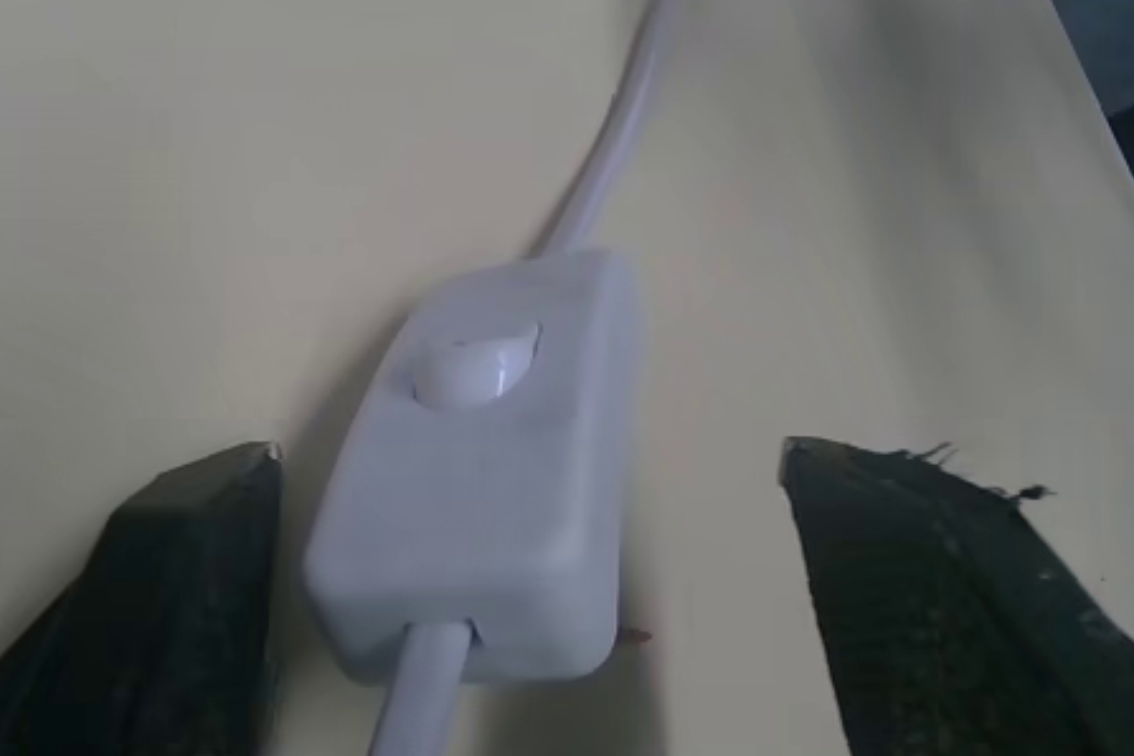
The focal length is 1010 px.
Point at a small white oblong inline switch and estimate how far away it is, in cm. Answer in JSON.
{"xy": [460, 376], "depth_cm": 9.6}
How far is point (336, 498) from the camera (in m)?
0.089
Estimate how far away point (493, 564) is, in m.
0.079
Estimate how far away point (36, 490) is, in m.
0.098
